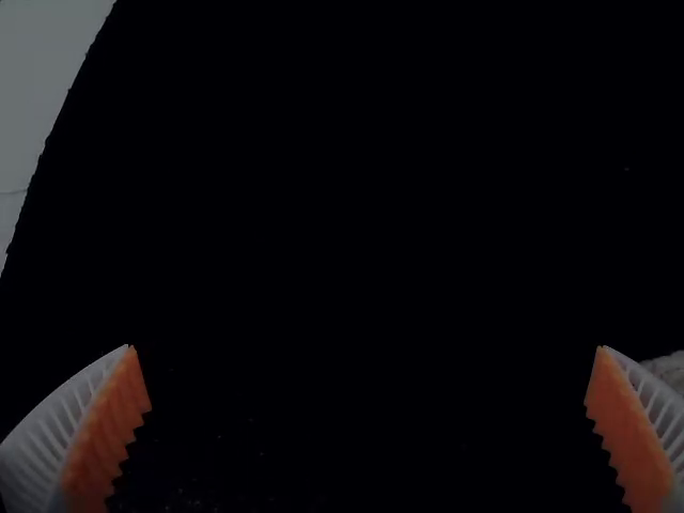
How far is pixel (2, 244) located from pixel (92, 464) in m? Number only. 0.262
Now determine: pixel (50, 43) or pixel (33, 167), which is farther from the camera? pixel (50, 43)
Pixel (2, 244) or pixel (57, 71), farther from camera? pixel (57, 71)
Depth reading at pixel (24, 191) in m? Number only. 0.298
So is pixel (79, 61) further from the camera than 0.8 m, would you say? nope
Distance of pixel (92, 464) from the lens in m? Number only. 0.088
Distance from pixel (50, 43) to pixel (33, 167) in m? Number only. 0.137
